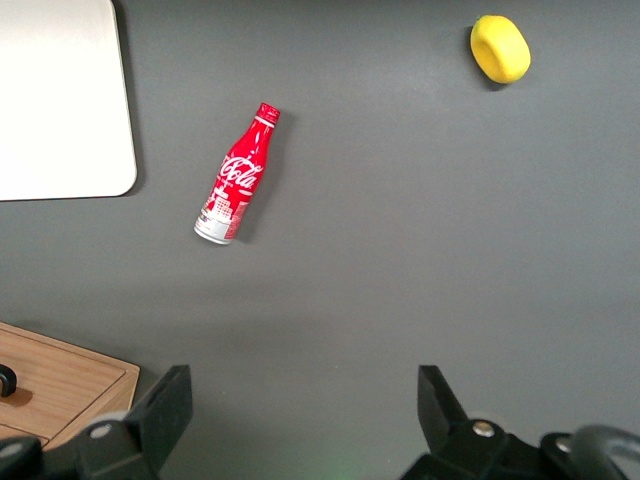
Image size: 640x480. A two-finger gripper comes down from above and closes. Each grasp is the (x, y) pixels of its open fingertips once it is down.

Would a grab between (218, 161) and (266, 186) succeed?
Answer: Yes

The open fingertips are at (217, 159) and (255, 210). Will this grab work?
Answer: Yes

